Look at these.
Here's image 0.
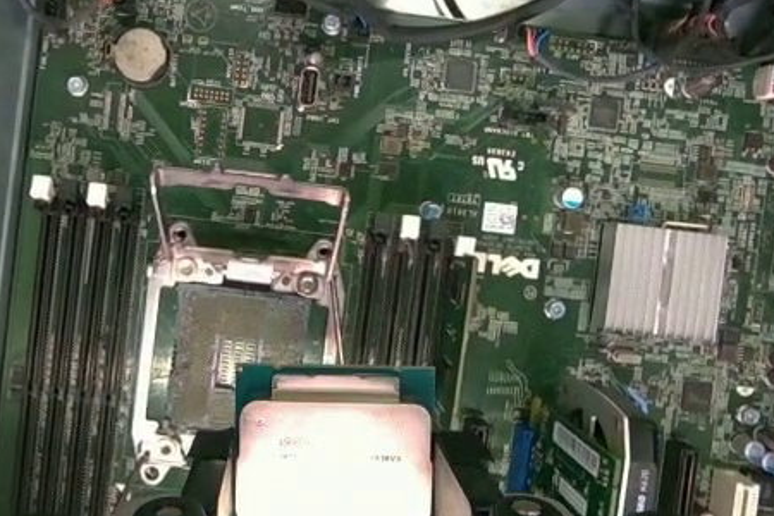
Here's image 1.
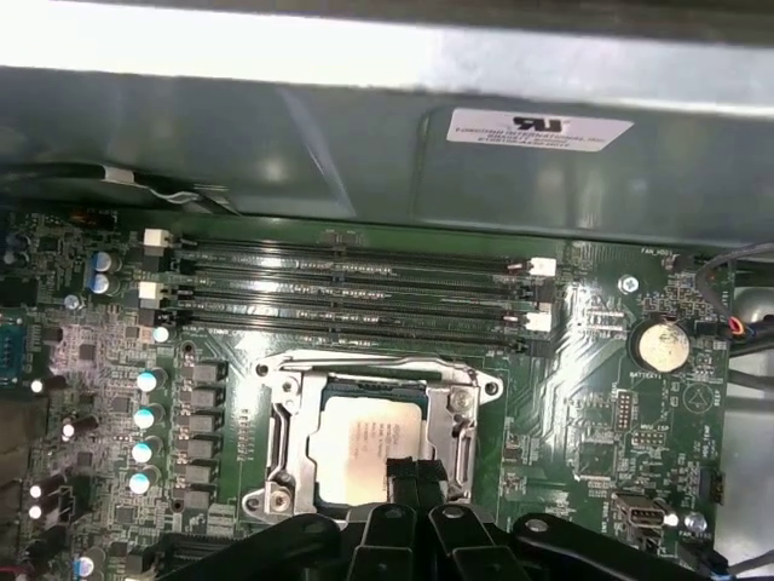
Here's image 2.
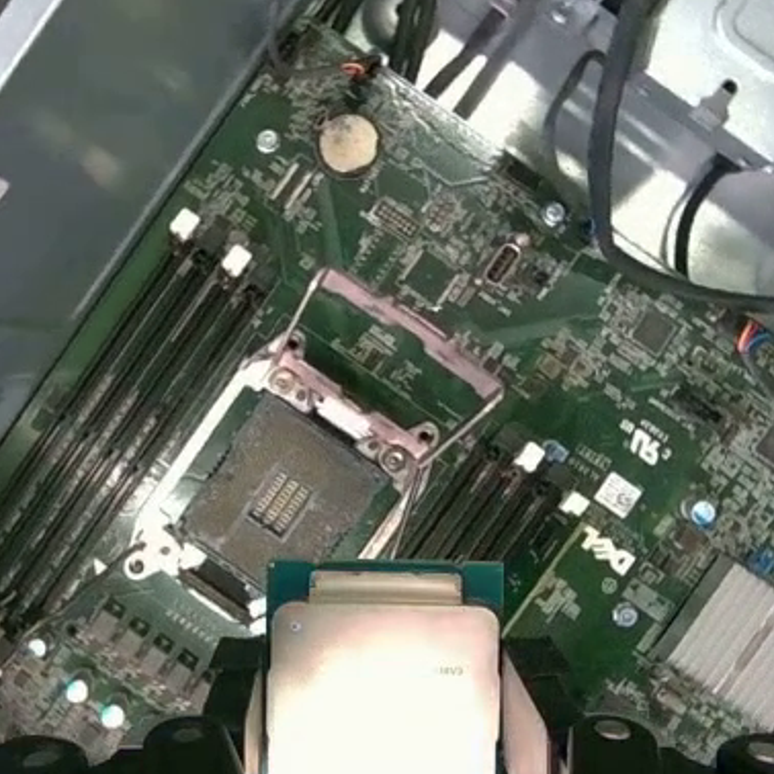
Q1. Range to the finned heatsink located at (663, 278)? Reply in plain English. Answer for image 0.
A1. About 25.6 cm.

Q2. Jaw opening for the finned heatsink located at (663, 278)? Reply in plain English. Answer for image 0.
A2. Approximately 4.7 cm.

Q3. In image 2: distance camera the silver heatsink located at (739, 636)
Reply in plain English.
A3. Looks like 27.0 cm.

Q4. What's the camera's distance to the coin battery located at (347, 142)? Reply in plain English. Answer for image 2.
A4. That's 27.4 cm.

